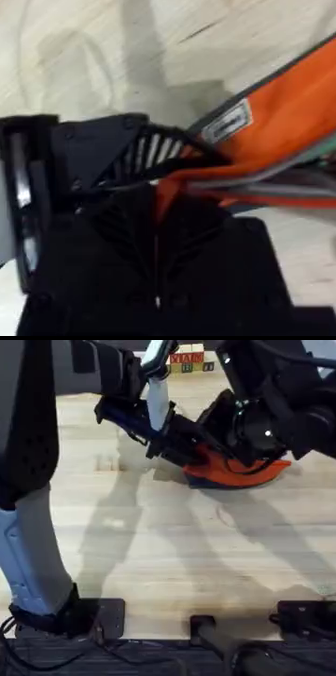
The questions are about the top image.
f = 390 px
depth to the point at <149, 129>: 9in
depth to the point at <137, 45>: 13in
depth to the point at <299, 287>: 12in
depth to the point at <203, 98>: 12in
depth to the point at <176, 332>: 4in
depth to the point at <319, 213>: 11in
